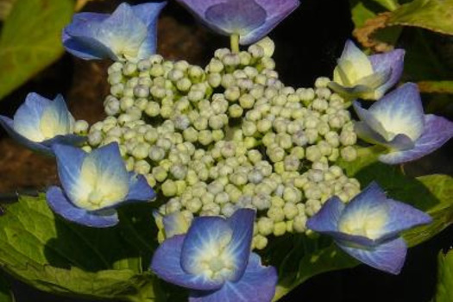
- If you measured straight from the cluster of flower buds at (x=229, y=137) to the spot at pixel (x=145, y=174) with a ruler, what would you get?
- 3.6 cm
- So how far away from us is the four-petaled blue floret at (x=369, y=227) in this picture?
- 44.0 cm
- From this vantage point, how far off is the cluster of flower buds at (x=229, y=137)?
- 47.5 cm
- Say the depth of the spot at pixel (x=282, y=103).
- 46.6 cm
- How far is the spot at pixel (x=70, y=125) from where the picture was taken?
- 47.1 cm
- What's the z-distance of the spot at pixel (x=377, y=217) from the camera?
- 44.0 cm
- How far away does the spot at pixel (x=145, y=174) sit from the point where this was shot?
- 44.9 cm
